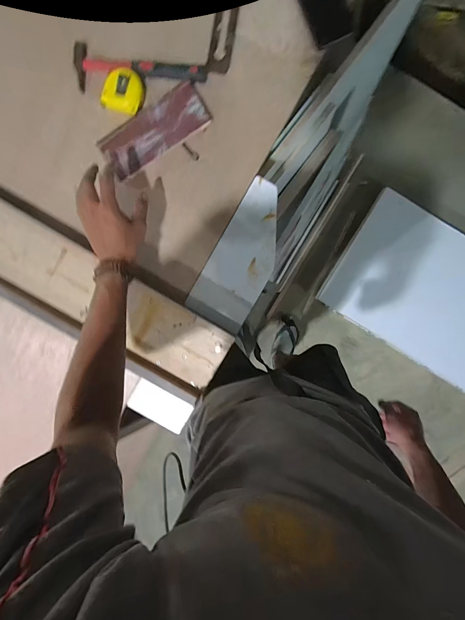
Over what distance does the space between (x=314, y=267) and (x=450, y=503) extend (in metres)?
1.10

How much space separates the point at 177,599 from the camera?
0.14m

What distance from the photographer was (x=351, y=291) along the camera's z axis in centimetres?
146.4

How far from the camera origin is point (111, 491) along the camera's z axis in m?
0.24

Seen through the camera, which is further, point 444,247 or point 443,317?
point 443,317

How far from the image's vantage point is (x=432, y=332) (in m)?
1.67

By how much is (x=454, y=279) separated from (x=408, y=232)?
35.1 cm

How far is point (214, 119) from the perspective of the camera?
56.7cm

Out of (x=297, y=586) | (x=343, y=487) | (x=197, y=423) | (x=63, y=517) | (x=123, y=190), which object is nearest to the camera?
(x=297, y=586)

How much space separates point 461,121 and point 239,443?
78.33 inches

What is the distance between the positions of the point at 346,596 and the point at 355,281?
1430mm

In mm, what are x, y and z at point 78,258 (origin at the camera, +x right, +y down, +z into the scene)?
(-295, -98, 584)

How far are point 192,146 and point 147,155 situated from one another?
3.35 inches

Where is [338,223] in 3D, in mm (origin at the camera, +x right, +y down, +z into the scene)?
(505, -411, 1447)

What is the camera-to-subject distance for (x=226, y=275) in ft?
1.93

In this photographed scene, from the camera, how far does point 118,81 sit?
532 mm

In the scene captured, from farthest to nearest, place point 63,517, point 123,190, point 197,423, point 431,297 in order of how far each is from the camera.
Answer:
point 431,297, point 123,190, point 197,423, point 63,517

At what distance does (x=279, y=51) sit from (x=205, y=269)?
0.43 m

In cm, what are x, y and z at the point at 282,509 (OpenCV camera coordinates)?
(3.6, 14.3, 21.8)

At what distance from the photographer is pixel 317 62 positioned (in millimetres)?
566

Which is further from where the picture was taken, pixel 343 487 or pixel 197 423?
pixel 197 423

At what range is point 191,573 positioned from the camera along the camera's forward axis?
0.504 ft

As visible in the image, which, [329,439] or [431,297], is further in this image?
[431,297]
